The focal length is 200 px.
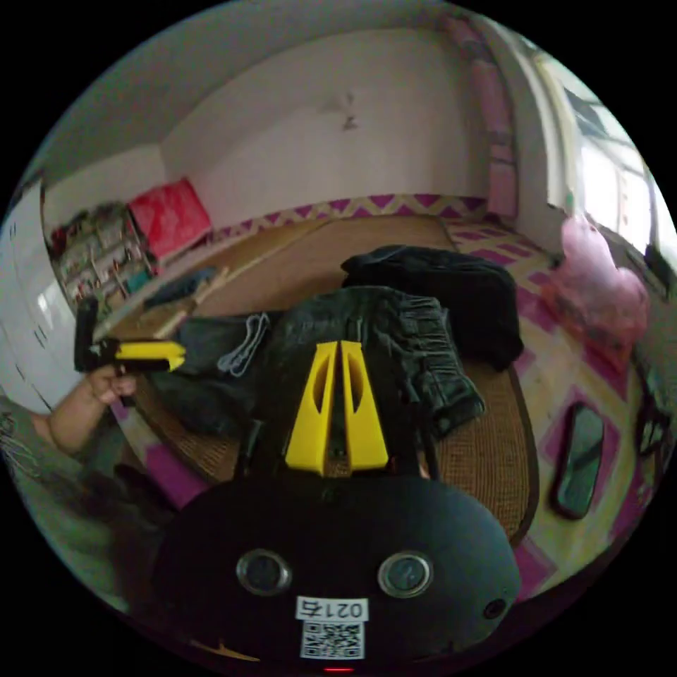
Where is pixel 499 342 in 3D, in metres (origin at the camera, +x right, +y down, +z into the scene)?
(0.326, -0.003, 0.319)

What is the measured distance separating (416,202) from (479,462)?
247.4 cm

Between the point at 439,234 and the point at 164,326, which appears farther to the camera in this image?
the point at 439,234

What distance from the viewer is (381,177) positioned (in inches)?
68.64

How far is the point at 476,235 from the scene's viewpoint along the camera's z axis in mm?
1096

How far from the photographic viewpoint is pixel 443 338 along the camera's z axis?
0.35 m

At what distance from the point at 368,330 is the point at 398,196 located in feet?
7.37

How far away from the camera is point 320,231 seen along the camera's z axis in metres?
1.58

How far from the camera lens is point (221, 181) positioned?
7.177ft

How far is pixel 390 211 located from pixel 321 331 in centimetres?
224.3

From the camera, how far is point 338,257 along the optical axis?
96.9cm

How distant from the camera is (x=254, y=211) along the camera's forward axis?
246.2cm

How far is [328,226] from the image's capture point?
1.75 metres

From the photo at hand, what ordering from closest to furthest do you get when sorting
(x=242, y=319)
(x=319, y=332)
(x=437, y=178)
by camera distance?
(x=319, y=332) < (x=242, y=319) < (x=437, y=178)

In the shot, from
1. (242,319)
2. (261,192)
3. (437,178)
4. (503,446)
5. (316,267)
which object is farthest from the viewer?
(261,192)

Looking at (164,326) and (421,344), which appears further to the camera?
(164,326)

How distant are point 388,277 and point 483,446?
418 mm

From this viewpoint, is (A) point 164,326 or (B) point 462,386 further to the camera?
(A) point 164,326

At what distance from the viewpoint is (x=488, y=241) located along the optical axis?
996mm

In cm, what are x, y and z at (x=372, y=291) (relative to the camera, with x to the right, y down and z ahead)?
(8.5, -12.3, 45.6)

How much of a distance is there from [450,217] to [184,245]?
3.87 metres

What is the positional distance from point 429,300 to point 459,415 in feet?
0.80

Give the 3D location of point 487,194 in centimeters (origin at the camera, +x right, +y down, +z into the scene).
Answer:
(165.9, -164.2, 142.1)
